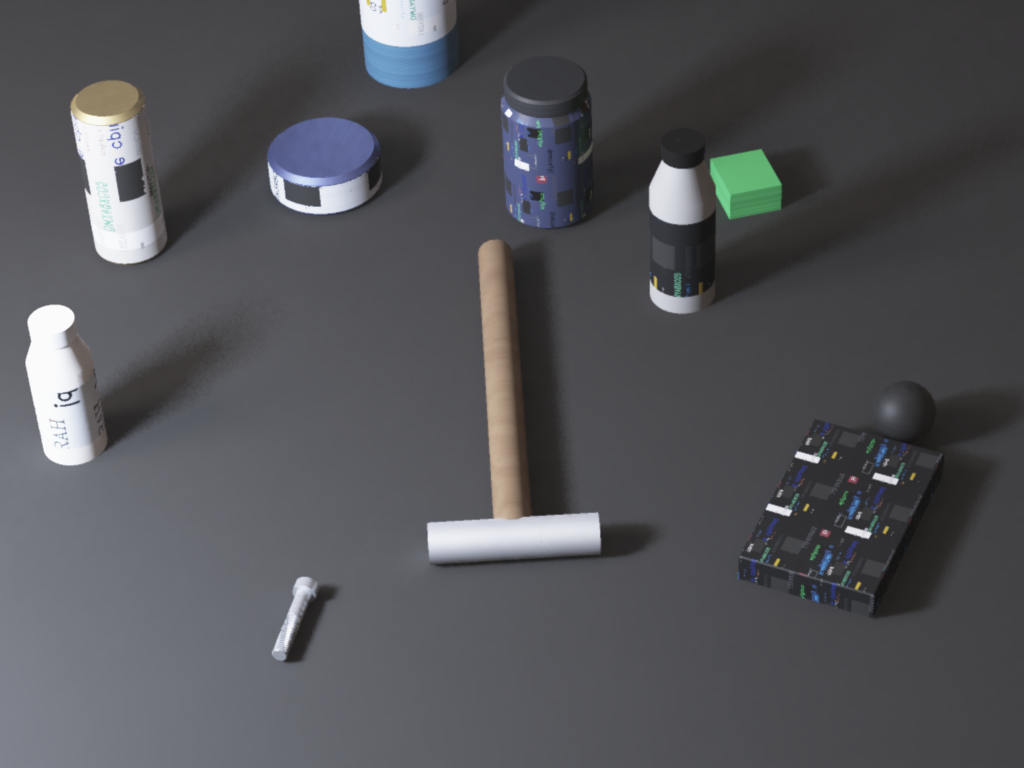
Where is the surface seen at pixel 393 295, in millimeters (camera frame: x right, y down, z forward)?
(-86, -64, 1930)

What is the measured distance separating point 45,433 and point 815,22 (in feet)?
2.466

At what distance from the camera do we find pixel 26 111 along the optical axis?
2.121 meters

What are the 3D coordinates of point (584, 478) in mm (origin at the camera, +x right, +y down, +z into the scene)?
(48, 63, 1777)

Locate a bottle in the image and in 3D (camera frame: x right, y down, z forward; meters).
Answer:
(64, 388), at (-0.296, 0.003, 1.762)

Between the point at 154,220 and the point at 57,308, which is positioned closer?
the point at 57,308

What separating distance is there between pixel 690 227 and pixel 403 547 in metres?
0.312

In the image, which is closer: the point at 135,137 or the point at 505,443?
the point at 505,443

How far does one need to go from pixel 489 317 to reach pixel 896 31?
1.630 ft

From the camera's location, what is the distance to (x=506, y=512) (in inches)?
67.71

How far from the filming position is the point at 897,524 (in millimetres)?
1703

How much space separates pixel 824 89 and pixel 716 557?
528 millimetres

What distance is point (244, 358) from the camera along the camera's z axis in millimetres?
1883

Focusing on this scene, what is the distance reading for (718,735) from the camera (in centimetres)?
160.4

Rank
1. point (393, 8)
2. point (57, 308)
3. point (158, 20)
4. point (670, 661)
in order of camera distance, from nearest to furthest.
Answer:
point (670, 661)
point (57, 308)
point (393, 8)
point (158, 20)

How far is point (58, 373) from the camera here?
1.755m

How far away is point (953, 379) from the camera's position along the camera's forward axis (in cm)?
183.7

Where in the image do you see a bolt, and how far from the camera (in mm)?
[295,615], 1676 mm

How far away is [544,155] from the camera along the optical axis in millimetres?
1929
